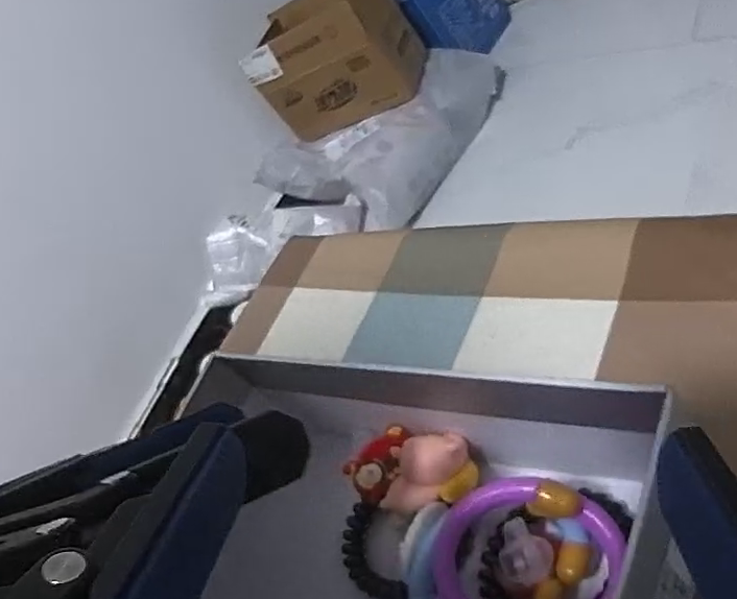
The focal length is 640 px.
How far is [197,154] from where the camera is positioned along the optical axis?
1.145 m

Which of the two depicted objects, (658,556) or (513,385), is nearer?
(658,556)

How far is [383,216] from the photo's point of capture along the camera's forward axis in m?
1.047

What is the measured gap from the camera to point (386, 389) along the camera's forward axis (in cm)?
20.2

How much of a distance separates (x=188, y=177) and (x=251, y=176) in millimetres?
139

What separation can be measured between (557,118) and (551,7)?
1.421 ft

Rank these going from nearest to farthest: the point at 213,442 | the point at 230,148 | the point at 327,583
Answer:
the point at 213,442
the point at 327,583
the point at 230,148

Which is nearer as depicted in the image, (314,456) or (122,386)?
(314,456)

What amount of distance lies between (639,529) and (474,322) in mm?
160

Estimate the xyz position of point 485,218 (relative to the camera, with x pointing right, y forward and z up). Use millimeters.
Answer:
(182, 985, 126)

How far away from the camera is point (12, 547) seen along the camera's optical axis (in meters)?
0.103

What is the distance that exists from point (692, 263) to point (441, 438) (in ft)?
0.375

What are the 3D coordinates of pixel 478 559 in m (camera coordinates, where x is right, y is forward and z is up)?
(0.034, 0.195, -0.085)

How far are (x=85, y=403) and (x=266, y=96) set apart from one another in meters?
0.636

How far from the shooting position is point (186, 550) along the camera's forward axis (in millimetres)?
85

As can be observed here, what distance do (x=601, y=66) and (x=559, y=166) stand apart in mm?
258

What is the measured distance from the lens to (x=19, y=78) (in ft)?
2.934

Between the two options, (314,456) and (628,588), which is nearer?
(628,588)

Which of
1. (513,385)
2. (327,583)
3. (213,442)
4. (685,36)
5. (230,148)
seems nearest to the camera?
(213,442)

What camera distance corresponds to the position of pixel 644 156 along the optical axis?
0.863 metres

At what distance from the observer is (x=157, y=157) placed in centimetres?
108.9

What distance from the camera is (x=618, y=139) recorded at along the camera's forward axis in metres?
0.915

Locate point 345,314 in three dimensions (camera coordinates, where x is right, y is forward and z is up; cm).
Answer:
(-1.2, 32.5, -0.8)
